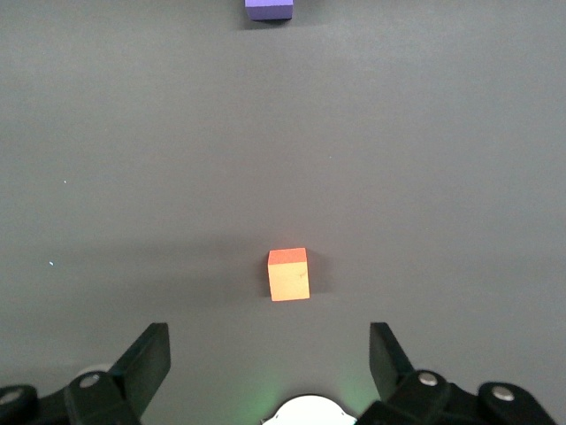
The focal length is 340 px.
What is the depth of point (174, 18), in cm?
47.9
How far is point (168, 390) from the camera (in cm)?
64.9
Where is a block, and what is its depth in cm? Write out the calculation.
Pixel: (287, 269)
Endpoints: (286, 250), (290, 299)
Span in the image = √((290 - 286)² + (299 - 250)²) = 49 px
Physical span ≈ 7.8 cm
Depth = focal length · physical span / span in the image = 340 · 7.8 / 49 = 54.1 cm
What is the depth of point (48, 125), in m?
0.520
